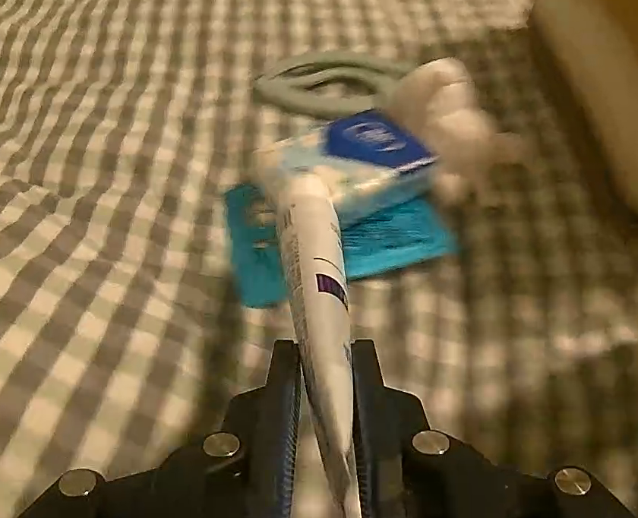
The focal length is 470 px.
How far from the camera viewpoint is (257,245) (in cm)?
20.6

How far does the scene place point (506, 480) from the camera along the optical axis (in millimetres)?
72

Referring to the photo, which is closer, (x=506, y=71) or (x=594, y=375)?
(x=594, y=375)

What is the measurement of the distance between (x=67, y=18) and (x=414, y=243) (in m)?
0.30

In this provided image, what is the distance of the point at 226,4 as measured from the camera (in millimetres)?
296

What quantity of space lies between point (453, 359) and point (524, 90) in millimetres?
181

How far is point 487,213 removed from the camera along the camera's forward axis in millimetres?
218

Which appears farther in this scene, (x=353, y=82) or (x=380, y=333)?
(x=353, y=82)

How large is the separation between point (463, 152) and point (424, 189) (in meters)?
0.03

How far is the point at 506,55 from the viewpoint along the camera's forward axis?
0.28 m

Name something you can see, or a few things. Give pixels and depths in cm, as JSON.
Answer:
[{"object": "white tube", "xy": [320, 279], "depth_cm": 12.6}]

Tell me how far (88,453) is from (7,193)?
121mm

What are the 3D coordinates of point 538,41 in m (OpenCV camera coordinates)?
(0.145, -0.141, 0.259)

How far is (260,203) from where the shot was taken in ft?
0.72

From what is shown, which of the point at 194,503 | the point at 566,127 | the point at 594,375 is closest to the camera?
the point at 194,503

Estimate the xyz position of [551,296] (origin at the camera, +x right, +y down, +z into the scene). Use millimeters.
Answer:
(105, 18, 192)

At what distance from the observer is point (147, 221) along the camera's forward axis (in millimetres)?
202

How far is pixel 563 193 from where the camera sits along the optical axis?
0.713 feet
